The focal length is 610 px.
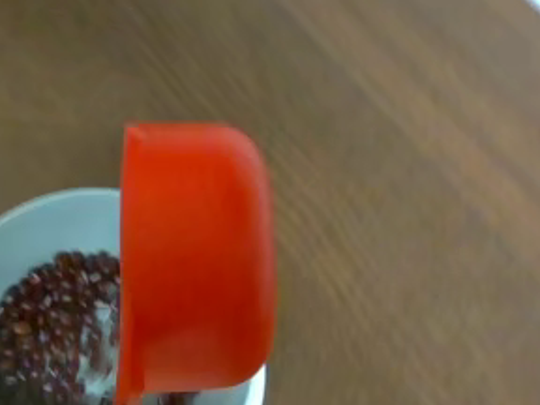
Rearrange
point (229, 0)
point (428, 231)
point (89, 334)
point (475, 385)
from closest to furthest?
point (89, 334)
point (475, 385)
point (428, 231)
point (229, 0)

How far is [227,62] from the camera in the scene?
1.252 ft

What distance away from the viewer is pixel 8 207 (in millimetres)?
309

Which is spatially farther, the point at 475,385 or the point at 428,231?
the point at 428,231

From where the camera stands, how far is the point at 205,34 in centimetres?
38.6

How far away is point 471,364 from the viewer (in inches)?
13.44

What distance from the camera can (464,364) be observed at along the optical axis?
0.34 m

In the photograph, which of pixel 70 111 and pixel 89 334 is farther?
pixel 70 111

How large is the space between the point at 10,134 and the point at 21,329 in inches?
5.21

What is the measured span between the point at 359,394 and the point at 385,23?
239 mm

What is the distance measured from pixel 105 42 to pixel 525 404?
1.003 feet

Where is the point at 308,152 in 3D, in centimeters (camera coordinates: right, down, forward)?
(2.0, -2.9, 36.9)

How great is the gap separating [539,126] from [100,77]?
0.27 meters

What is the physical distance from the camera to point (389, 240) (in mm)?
359

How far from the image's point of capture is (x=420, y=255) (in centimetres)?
36.0

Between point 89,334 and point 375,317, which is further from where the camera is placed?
point 375,317

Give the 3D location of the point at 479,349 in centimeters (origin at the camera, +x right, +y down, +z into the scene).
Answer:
(10.6, 7.7, 34.6)

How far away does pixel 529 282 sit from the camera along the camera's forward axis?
370mm

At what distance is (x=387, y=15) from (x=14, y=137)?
0.25 m

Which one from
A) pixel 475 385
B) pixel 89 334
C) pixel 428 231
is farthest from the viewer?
pixel 428 231

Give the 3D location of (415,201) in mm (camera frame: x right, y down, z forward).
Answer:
(80, 0, 374)

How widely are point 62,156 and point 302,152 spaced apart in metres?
0.14

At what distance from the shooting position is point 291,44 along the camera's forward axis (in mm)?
399
